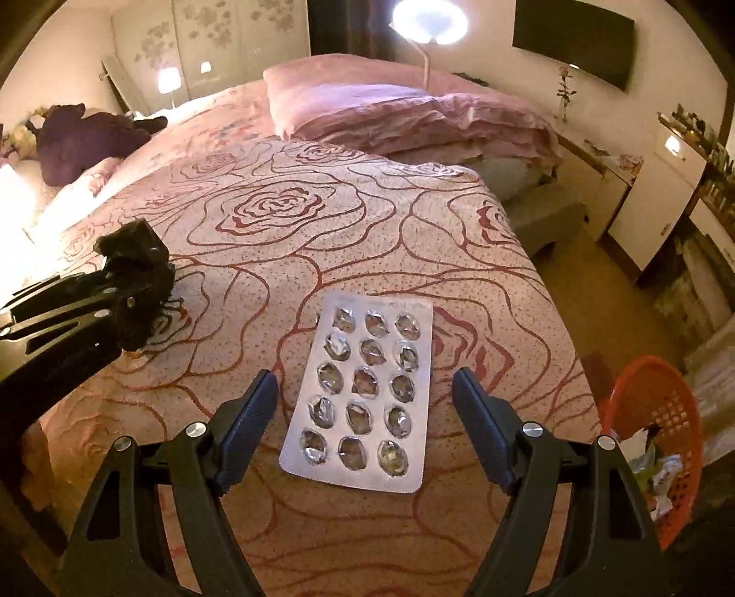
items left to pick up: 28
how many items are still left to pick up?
there are 28 items left to pick up.
How far is the empty blister pack at (363, 391) to point (204, 384) (centimetres)?
7.7
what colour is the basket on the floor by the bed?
the basket is red.
Need depth of the empty blister pack at (363, 391) from the camera. Report lengths in centimetres.
11.7
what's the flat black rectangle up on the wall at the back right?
a tv
Measure point (548, 387) to point (129, 225), straight line. Report lengths in centimetres.
23.2
Could you check if point (202, 107) is closer to the camera than 200 cm?
yes
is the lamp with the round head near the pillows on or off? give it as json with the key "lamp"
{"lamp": "on"}
